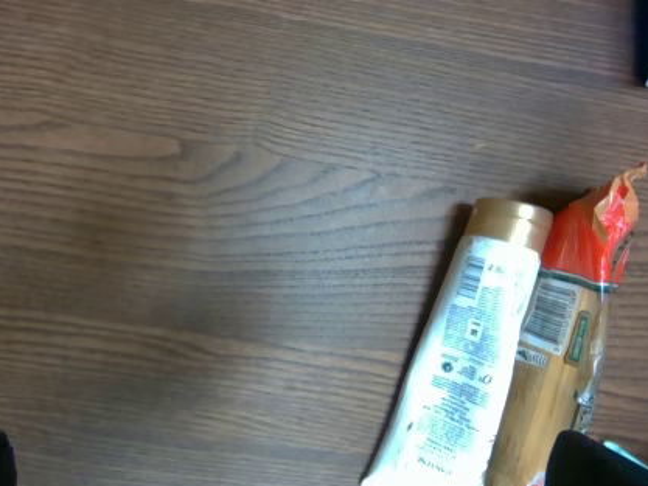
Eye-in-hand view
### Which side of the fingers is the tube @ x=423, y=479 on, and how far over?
9.9 cm right

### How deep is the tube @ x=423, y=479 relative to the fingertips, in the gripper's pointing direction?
16.8 cm

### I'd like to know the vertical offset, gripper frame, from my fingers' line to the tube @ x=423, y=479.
18.9 cm down

